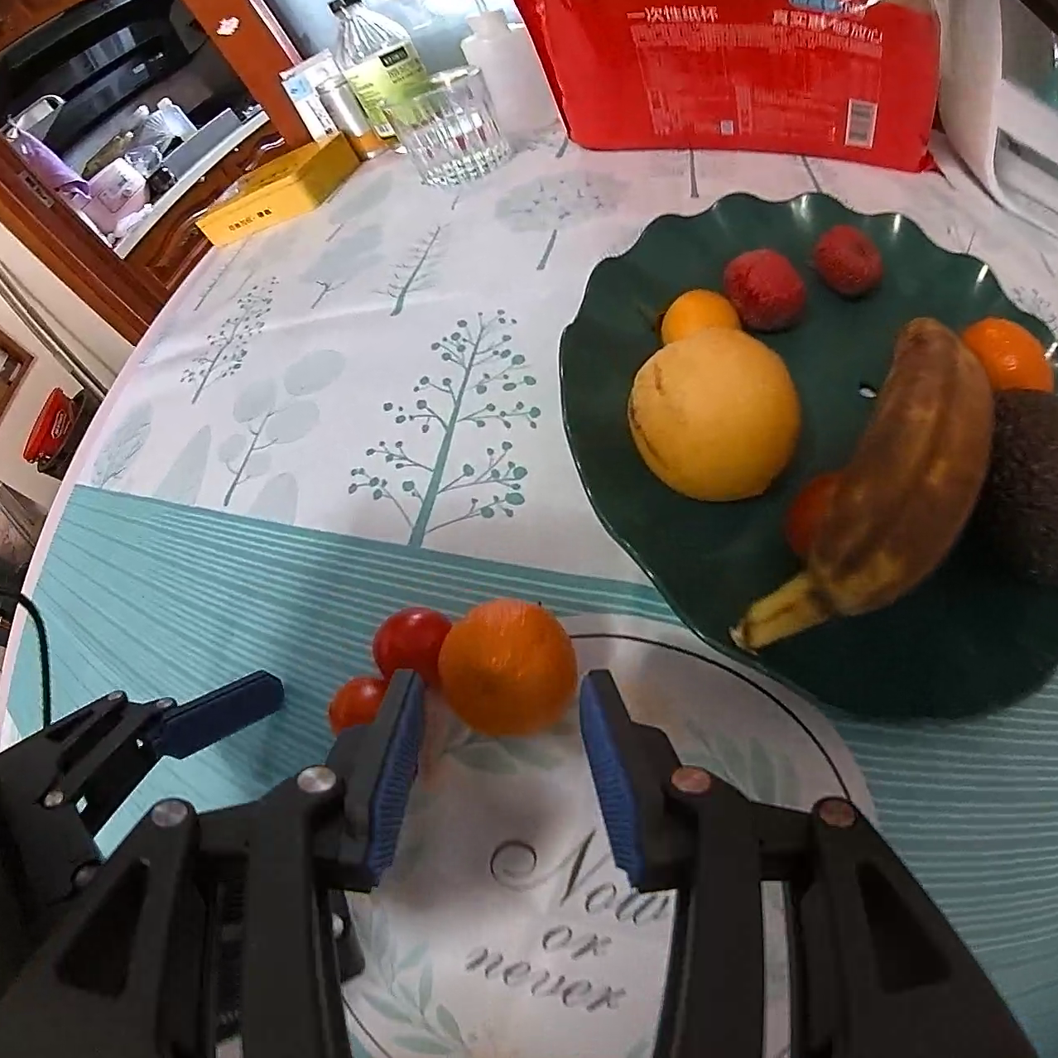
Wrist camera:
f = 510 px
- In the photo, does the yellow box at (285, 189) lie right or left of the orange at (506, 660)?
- Left
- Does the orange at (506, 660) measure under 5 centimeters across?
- Yes
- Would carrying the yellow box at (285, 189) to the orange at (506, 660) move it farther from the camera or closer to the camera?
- Closer
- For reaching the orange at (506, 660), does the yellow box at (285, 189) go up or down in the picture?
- Down
